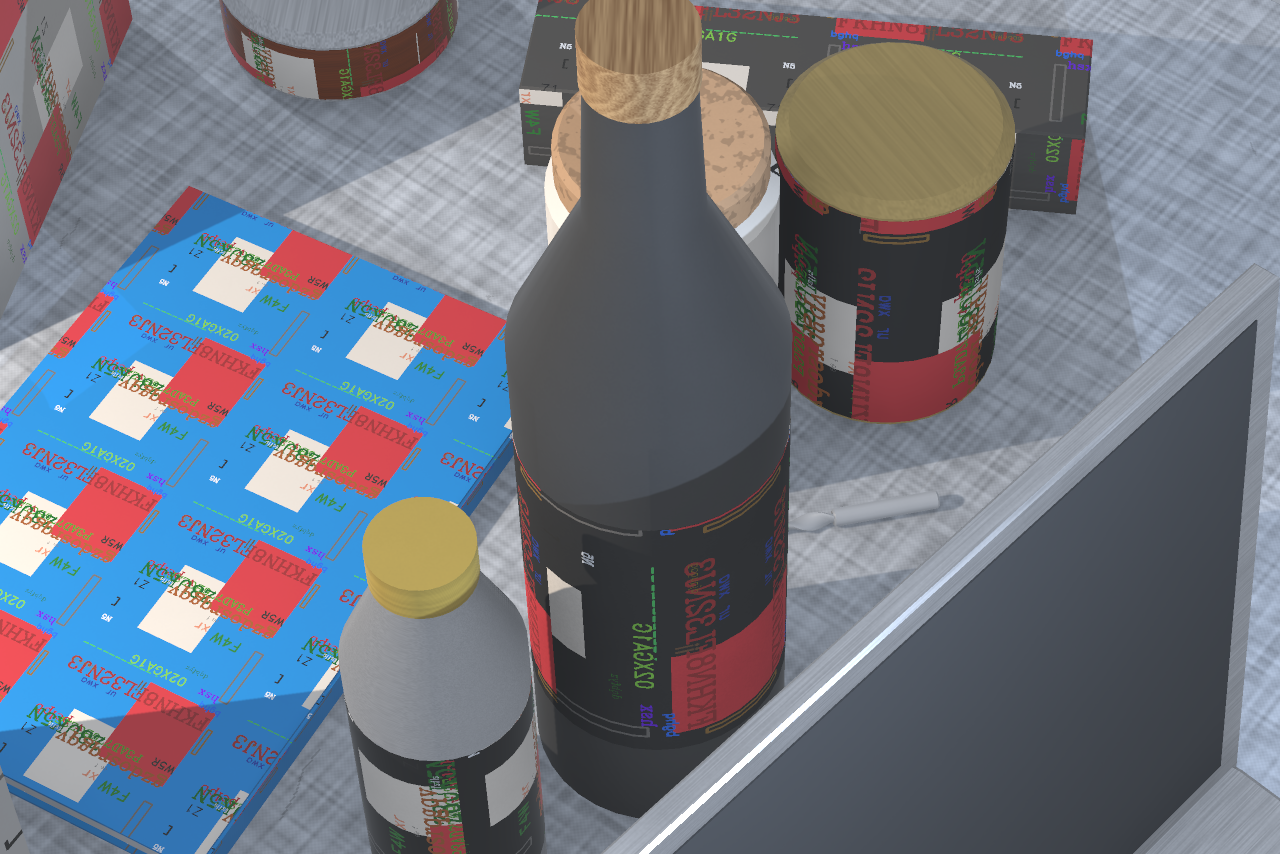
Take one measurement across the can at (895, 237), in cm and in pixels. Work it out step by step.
True size: about 12.6 cm
Edge pixels: (895, 42), (895, 423)
Apparent size = 423 - 42 = 381 px
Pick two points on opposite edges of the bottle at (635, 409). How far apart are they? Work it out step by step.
True size: about 7.4 cm
Edge pixels: (510, 409), (790, 409)
Apparent size = 790 - 510 = 280 px
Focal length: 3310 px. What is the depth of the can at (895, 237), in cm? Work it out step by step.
Distance = focal length * true size / apparent size = 3310 * 12.6 / 381 = 109.5 cm
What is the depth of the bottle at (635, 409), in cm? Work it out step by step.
Distance = focal length * true size / apparent size = 3310 * 7.4 / 280 = 87.5 cm
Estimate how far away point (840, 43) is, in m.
1.135
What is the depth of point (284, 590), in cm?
103.7
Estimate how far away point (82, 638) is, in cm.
102.8
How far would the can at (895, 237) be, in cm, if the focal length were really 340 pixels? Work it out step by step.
Distance = focal length * true size / apparent size = 340 * 12.6 / 381 = 11.2 cm
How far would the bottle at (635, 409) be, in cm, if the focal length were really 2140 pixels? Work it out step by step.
Distance = focal length * true size / apparent size = 2140 * 7.4 / 280 = 56.6 cm
